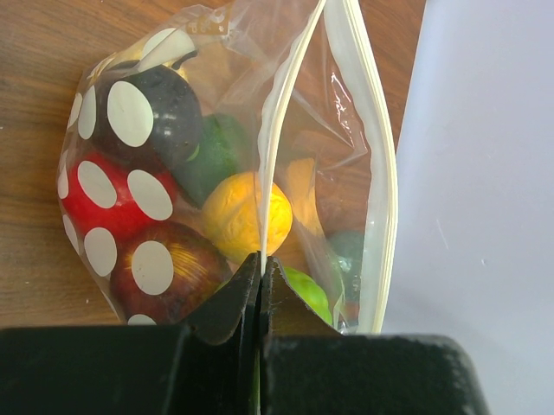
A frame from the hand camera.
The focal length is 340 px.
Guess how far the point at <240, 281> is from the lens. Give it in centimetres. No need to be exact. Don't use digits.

Eleven centimetres.

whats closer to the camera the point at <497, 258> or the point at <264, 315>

The point at <264, 315>.

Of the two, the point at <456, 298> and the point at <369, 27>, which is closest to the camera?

The point at <369, 27>.

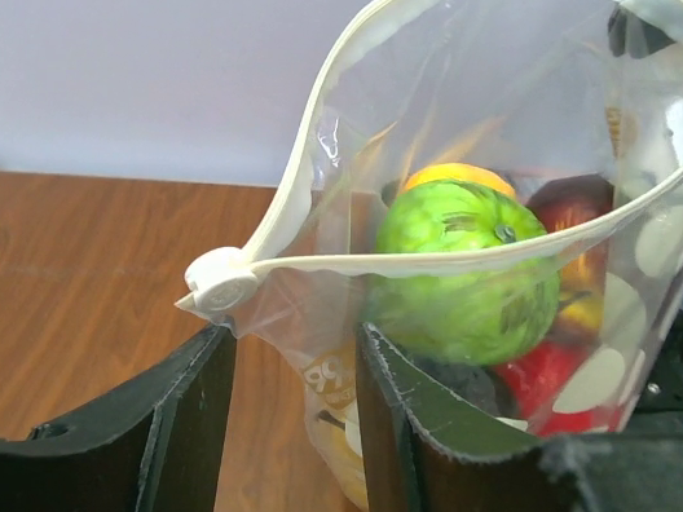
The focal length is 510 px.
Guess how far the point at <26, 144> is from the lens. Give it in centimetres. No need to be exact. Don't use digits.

Sixty-eight centimetres.

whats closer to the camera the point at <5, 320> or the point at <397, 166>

The point at <397, 166>.

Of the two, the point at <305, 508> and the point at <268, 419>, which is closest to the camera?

The point at <305, 508>.

